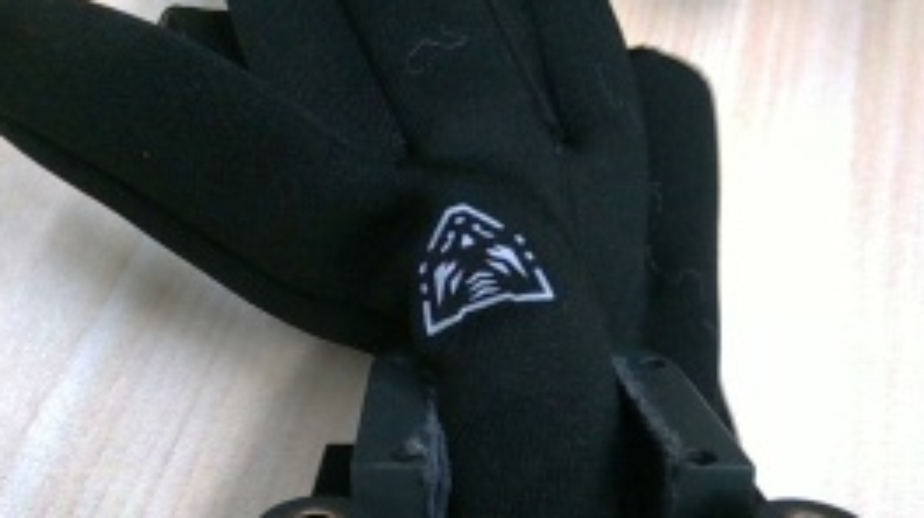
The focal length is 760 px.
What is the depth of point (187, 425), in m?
0.117
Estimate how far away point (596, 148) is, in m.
0.119
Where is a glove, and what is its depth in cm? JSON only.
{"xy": [404, 148], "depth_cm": 11.0}
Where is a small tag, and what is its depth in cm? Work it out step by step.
Pixel: (481, 267)
Opposite edges: (422, 276), (526, 245)
Apparent span = √((526 - 422)² + (276 - 245)²) = 109 px
Real span ≈ 1.3 cm
Depth = focal length · real span / apparent span = 760 · 1.3 / 109 = 9.1 cm
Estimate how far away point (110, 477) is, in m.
0.112
